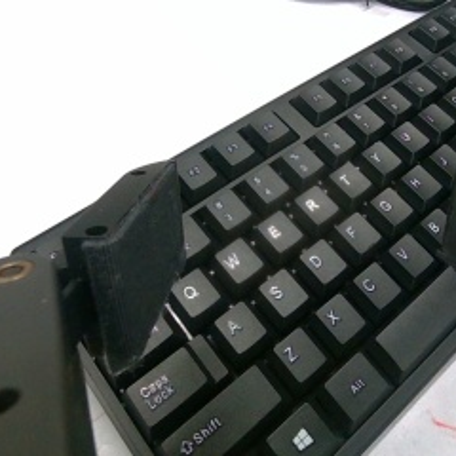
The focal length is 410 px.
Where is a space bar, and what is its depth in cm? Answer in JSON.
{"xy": [436, 310], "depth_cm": 14.8}
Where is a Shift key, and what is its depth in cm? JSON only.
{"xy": [223, 426], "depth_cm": 12.4}
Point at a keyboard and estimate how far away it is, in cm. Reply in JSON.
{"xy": [318, 318], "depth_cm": 14.1}
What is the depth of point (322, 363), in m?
0.135
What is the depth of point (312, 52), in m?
0.236
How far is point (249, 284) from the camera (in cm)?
14.6
